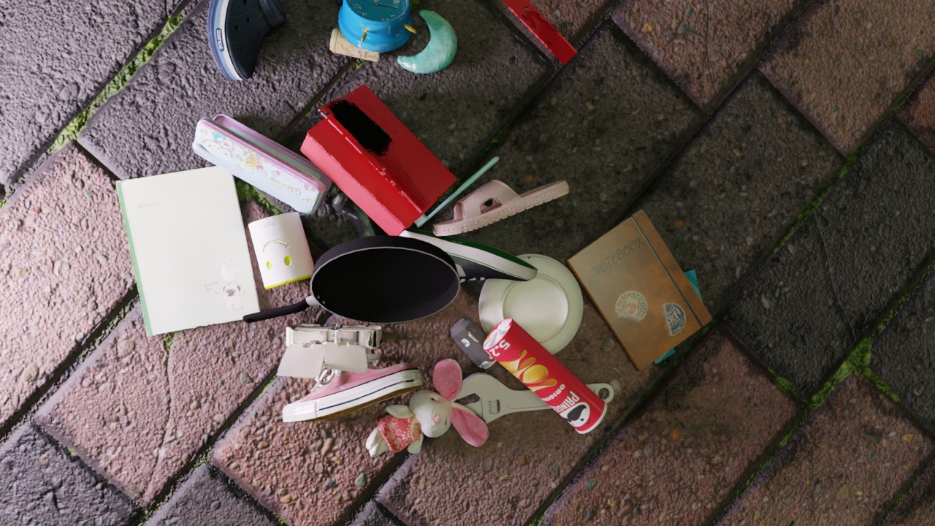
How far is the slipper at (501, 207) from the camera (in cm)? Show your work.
Opposite edges: (433, 233), (566, 181)
Actual size parallel to the image plane: about 23.2 cm
Apparent size = sqrt((566 - 433)^2 + (233 - 181)^2) = 143 px
Focal length: about 670 px
Distance = focal length * actual size / apparent size = 670 * 23.2 / 143 = 108.7 cm
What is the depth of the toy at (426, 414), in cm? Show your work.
Opposite edges: (368, 437), (488, 437)
Actual size parallel to the image plane: about 19.6 cm
Apparent size = 488 - 368 = 120 px
Distance = focal length * actual size / apparent size = 670 * 19.6 / 120 = 109.4 cm
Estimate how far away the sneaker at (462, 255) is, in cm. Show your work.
Opposite edges: (397, 235), (536, 268)
Actual size parallel to the image plane: about 23.3 cm
Apparent size = sqrt((536 - 397)^2 + (268 - 235)^2) = 143 px
Distance = focal length * actual size / apparent size = 670 * 23.3 / 143 = 109.2 cm
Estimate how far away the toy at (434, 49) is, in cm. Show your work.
Opposite edges: (440, 15), (413, 72)
Actual size parallel to the image plane: about 10.5 cm
Apparent size = sqrt((440 - 413)^2 + (72 - 15)^2) = 63 px
Distance = focal length * actual size / apparent size = 670 * 10.5 / 63 = 111.7 cm
